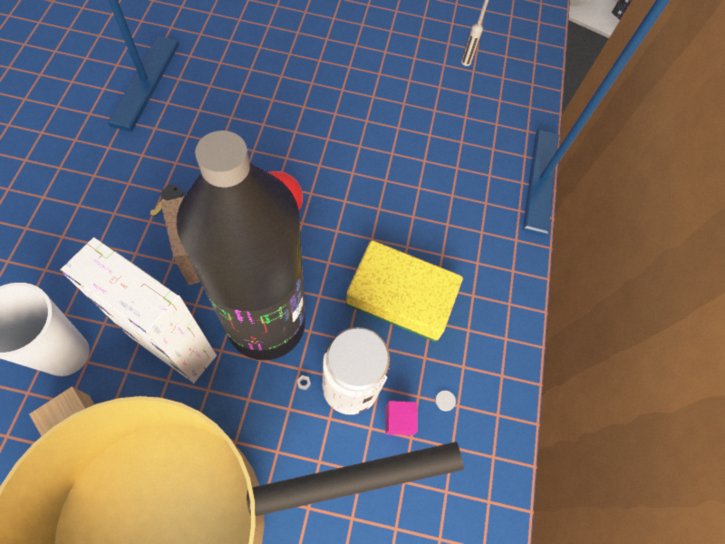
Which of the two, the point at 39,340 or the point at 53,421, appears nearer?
the point at 39,340

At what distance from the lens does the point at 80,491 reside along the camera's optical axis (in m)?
0.513

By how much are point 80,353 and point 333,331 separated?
26.1 centimetres

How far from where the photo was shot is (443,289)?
1.953ft

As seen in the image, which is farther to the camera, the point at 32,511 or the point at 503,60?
the point at 503,60

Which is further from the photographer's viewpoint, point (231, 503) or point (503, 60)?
point (503, 60)

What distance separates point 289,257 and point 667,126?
74.1cm

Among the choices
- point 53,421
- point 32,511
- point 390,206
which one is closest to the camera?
point 32,511

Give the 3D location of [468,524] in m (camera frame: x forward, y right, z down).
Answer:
(0.531, 0.106, 0.250)

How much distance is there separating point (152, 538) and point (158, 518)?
0.056 ft

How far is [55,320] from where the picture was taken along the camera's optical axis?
0.479 metres

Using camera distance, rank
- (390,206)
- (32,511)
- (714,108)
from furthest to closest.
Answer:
(714,108), (390,206), (32,511)

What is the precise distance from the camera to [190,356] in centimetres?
51.6

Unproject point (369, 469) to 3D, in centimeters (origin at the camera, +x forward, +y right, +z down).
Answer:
(42.1, 0.5, 15.5)

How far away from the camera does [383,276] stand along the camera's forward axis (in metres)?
0.596

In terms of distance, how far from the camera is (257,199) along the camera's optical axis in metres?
0.348

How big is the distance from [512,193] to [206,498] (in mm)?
506

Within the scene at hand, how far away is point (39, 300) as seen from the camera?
503 mm

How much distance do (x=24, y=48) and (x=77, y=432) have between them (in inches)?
22.29

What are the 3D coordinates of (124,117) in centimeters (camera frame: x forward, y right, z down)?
(68.6, -30.5, -19.8)

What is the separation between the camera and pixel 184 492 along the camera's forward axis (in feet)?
1.704

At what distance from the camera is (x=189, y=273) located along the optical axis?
0.587 metres

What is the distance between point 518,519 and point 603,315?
501 mm
